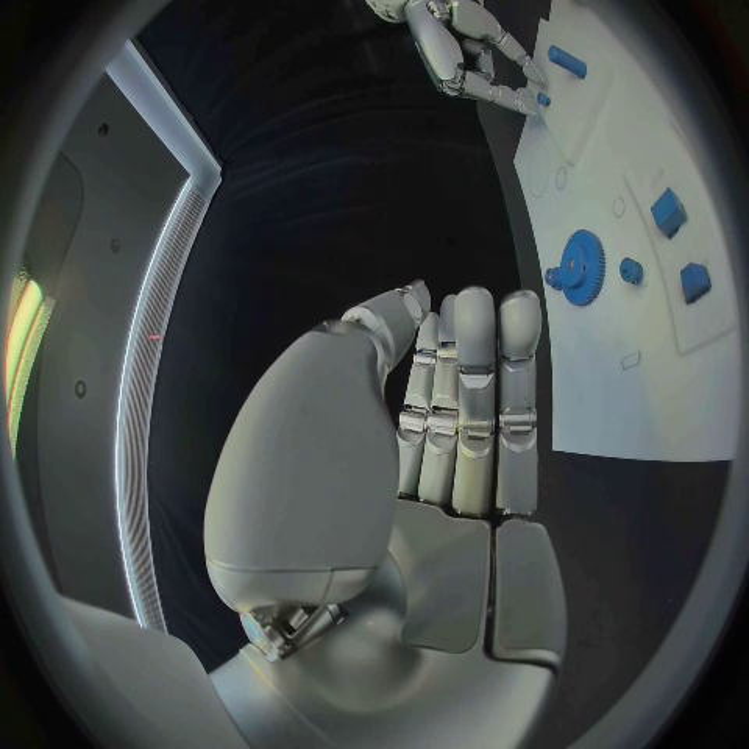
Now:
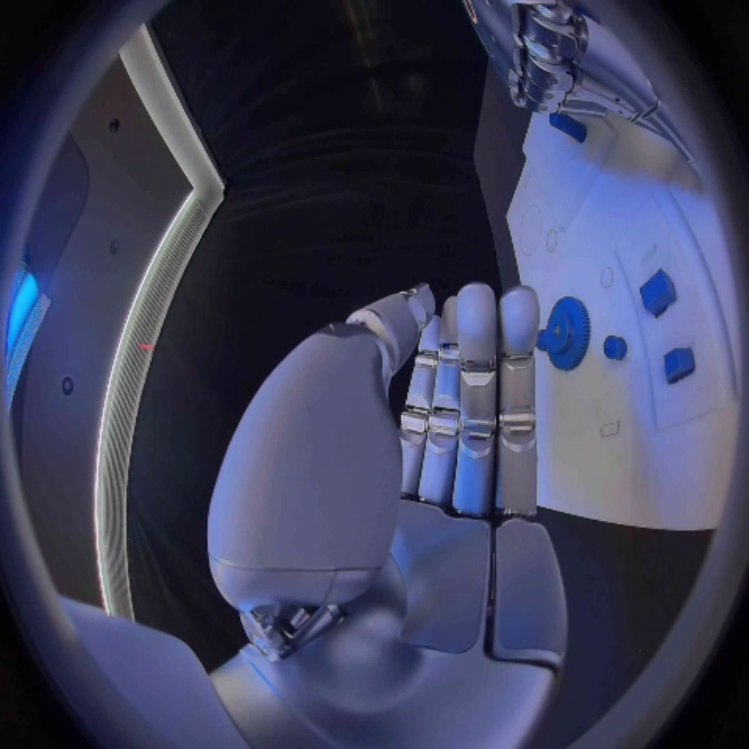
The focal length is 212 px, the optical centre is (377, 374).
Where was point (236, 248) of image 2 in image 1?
[238, 227]
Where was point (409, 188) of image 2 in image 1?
[411, 146]
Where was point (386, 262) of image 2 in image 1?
[392, 222]
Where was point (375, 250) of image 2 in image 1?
[380, 211]
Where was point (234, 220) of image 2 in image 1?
[234, 200]
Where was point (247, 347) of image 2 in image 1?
[257, 321]
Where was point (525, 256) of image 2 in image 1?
[534, 198]
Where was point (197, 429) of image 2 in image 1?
[213, 410]
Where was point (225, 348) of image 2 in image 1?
[235, 326]
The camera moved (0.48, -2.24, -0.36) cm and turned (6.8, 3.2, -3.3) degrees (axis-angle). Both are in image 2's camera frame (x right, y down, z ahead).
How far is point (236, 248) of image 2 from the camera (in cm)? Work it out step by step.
In image 1: (238, 227)
Lens distortion: too large to triangulate
Depth by eye ≈ 94.5 cm
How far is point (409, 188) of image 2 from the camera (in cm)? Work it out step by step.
In image 1: (411, 146)
Lens distortion: too large to triangulate
Depth by eye ≈ 83.1 cm
